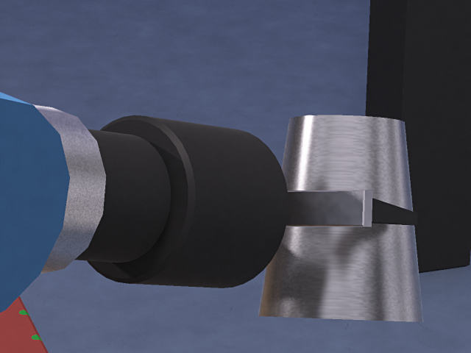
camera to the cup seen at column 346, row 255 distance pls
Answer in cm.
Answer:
I'd estimate 85 centimeters.
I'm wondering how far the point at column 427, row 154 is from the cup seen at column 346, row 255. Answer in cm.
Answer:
Around 167 centimeters.
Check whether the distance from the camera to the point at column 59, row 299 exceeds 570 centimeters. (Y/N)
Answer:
N
